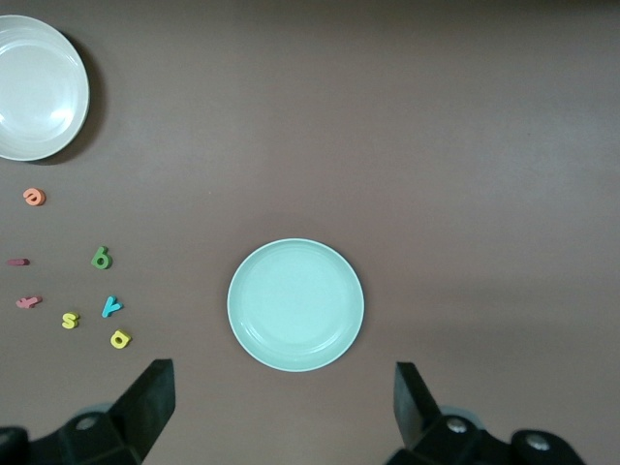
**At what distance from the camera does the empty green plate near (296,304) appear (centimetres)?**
56

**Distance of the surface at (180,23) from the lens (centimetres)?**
53

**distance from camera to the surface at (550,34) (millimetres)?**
518

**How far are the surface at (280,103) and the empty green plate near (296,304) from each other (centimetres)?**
30

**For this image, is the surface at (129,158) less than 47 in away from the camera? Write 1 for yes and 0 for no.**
1

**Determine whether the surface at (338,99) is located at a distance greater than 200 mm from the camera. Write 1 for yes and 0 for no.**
1

